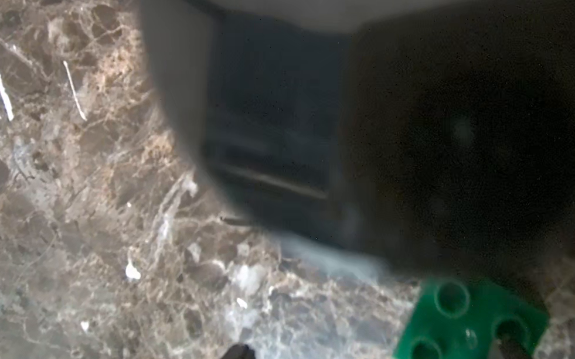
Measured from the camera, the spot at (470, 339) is 10 cm away.
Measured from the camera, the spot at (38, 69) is 20 cm away.
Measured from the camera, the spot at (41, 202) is 20 cm away.
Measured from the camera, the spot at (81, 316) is 19 cm away.
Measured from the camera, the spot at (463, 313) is 10 cm away.
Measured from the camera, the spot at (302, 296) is 14 cm away.
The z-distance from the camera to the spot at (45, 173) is 20 cm.
